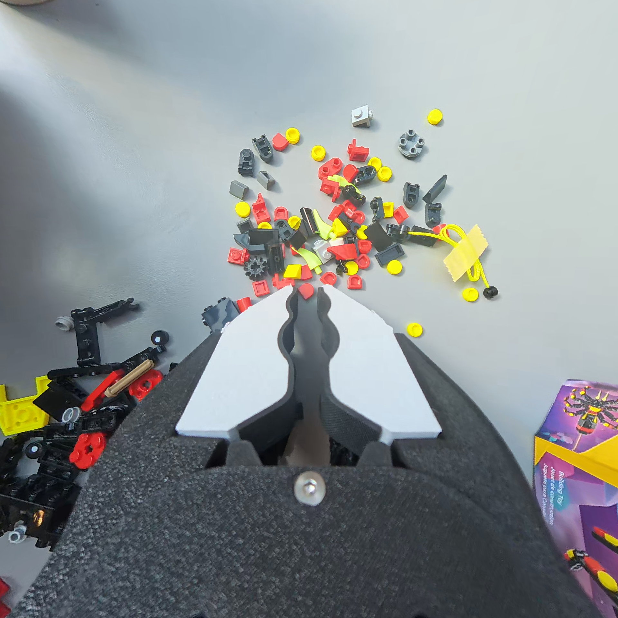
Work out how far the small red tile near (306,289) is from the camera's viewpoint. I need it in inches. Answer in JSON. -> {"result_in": 5.7}
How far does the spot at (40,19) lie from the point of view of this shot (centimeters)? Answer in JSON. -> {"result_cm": 14.3}
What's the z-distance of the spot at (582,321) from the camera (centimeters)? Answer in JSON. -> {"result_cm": 16.3}
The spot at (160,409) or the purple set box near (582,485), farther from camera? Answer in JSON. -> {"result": "purple set box near (582,485)"}
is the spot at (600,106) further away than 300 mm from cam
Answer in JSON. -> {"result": false}
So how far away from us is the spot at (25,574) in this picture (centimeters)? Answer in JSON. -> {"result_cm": 12.4}
